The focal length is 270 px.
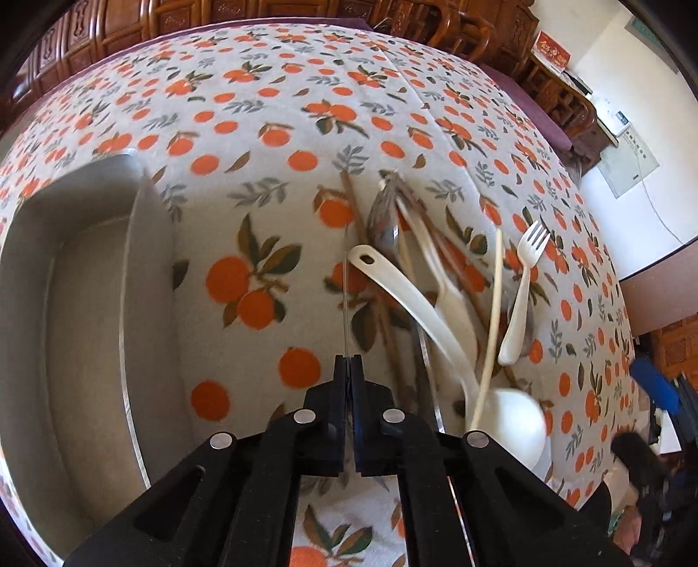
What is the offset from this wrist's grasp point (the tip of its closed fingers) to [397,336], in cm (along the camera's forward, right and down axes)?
(1.5, 2.7, -1.3)

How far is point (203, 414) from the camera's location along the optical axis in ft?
0.36

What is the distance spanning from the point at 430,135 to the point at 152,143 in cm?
25.1

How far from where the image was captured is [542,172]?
0.27 m

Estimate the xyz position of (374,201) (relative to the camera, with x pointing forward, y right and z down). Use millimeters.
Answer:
(170, 17, -63)

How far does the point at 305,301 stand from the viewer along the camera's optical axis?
0.457ft

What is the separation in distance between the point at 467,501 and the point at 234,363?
0.12 metres

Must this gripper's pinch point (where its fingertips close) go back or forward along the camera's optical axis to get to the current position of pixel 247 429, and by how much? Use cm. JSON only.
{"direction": "back", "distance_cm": 1.8}

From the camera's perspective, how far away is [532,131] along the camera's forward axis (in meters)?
0.32

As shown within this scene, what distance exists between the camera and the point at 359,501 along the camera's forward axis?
0.11m

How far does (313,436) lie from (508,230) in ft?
0.72

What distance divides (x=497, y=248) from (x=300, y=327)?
0.520 feet

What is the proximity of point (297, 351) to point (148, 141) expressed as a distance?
0.21 m

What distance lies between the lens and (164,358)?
9.6 cm

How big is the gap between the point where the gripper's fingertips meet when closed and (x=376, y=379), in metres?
0.02

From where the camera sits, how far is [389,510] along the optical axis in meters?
0.11

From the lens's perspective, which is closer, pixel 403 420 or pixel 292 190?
pixel 403 420

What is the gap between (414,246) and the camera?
166mm

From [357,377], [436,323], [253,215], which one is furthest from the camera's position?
[253,215]

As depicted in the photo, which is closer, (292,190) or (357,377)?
(357,377)

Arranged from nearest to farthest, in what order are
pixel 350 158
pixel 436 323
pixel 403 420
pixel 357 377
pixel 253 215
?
pixel 403 420, pixel 357 377, pixel 436 323, pixel 253 215, pixel 350 158

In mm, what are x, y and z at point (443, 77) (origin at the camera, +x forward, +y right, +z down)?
(298, 151, -348)

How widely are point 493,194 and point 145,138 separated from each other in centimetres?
31.6

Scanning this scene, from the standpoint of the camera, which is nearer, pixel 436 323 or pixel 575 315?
pixel 436 323

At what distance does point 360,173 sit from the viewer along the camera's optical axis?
0.582ft

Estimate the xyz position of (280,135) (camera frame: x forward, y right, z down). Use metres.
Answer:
(0.174, -0.052, -0.124)

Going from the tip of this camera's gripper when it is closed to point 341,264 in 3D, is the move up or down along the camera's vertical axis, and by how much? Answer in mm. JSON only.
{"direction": "up", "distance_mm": 53}
